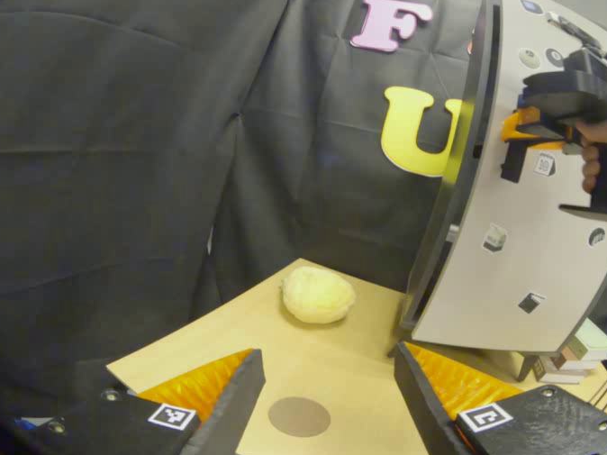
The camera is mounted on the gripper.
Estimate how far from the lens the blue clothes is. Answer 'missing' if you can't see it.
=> missing
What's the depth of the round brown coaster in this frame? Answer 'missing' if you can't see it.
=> Roughly 375 millimeters
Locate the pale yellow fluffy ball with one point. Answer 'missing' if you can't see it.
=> <318, 295>
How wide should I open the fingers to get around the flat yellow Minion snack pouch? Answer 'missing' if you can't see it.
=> missing
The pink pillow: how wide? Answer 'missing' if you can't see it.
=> missing
